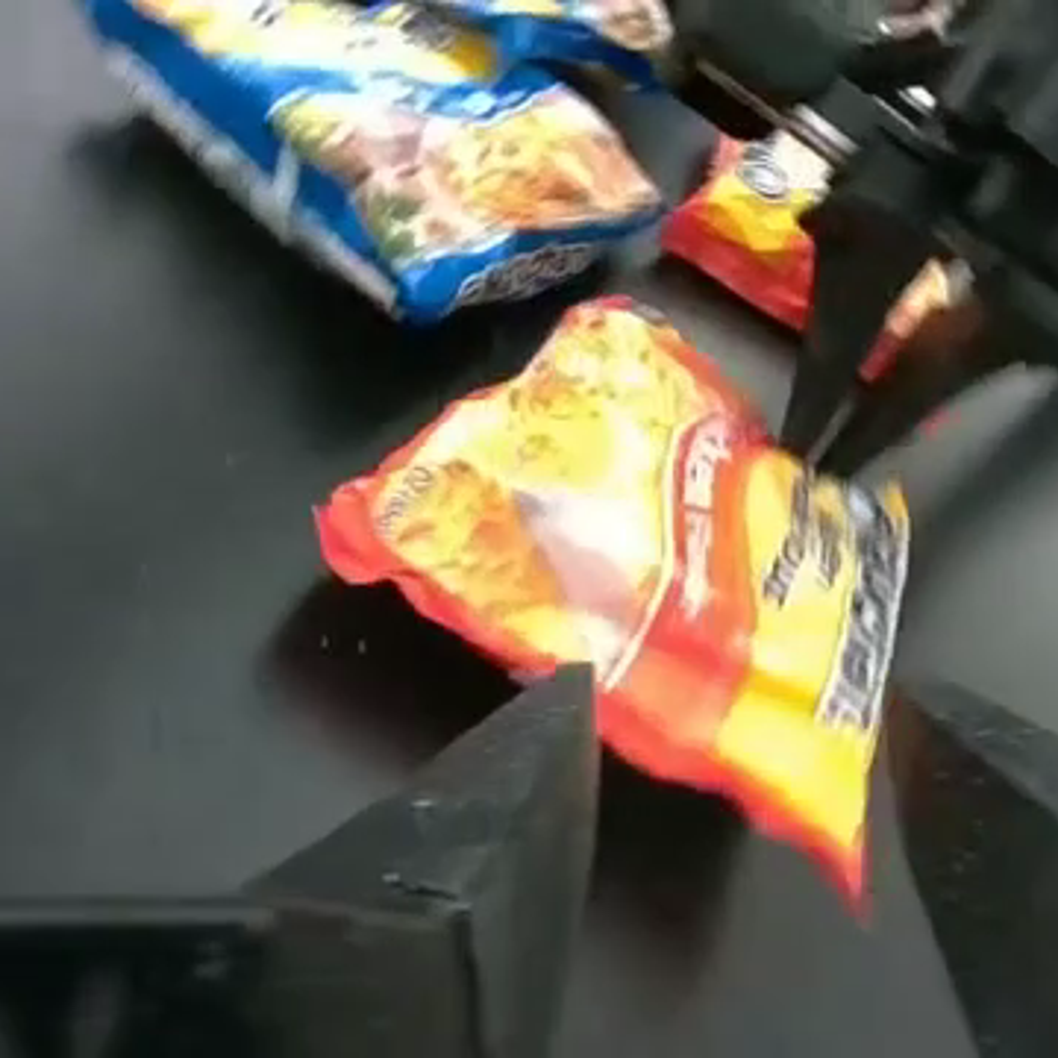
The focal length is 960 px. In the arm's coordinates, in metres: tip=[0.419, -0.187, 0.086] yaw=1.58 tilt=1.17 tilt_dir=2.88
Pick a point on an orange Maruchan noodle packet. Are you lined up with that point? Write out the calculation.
Orange Maruchan noodle packet: at (595, 524)
Where the gripper would land, going straight down: (445, 935)
Offset right in the picture ≈ 0.003 m
Offset up in the picture ≈ 0.066 m
Picture right, in the arm's axes = (cos(yaw), sin(yaw)) = (cos(1.58), sin(1.58)) = (-0.009, 1.000)
Picture up, in the arm's axes = (-sin(yaw), cos(yaw)) = (-1.000, -0.009)
Move = offset right * picture right + offset up * picture up = 0.003 * (-0.009, 1.000) + 0.066 * (-1.000, -0.009) = (-0.066, 0.002) m
Target = tip + move = (0.419, -0.187) + (-0.066, 0.002) = (0.353, -0.185) m
Distance to move = sqrt((-0.066)^2 + 0.002^2) = 0.066 m
Lined up (within 0.02 m)? 0.066 >= 0.02, so no
